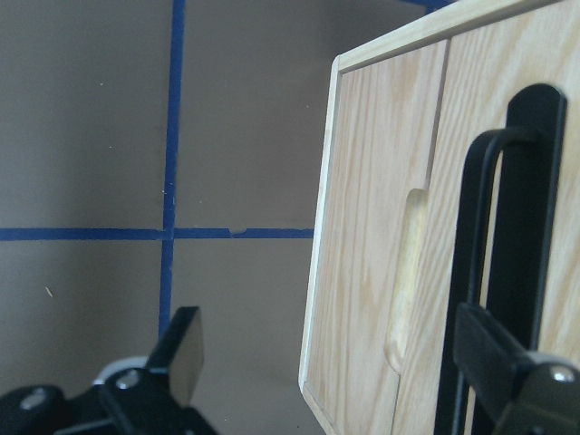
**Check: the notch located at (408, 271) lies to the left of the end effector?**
No.

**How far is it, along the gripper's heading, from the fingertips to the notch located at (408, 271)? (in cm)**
12.2 centimetres.

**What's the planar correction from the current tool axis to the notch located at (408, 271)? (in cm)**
Right 6.0 centimetres, down 2.3 centimetres.

